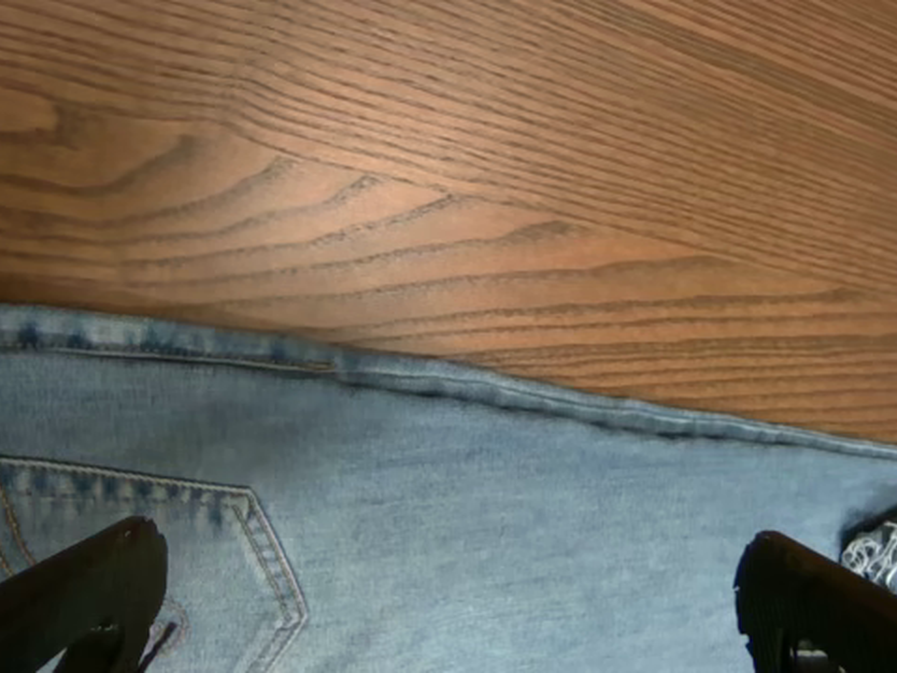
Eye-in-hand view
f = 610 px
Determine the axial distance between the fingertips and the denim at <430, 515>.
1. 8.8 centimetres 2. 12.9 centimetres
2
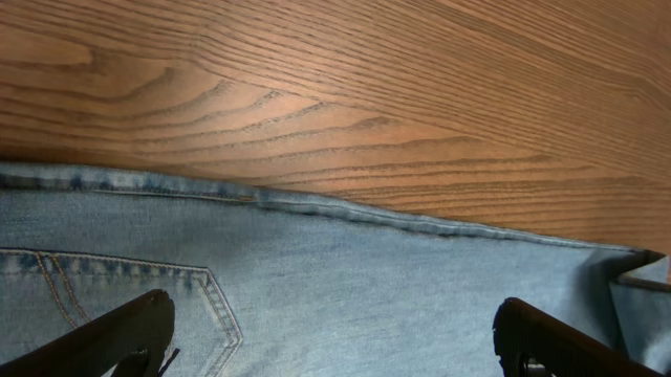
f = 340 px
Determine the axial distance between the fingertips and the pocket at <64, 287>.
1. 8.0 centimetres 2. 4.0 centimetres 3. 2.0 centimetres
1
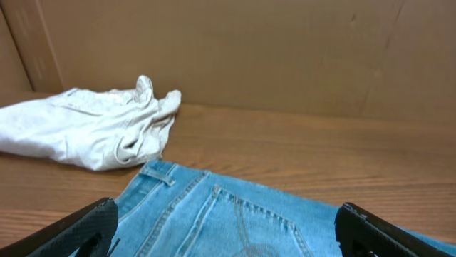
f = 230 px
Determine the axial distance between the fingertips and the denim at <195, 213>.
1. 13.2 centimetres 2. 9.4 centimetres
1
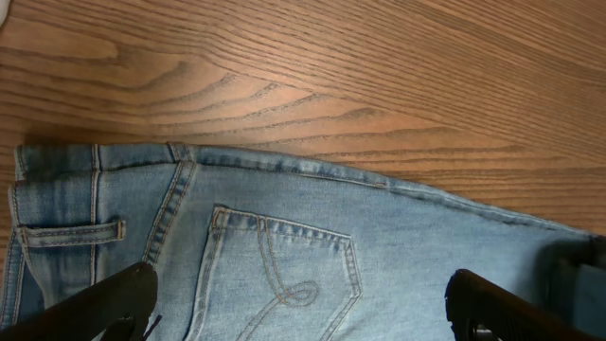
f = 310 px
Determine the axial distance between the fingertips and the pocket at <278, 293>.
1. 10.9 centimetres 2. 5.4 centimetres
1
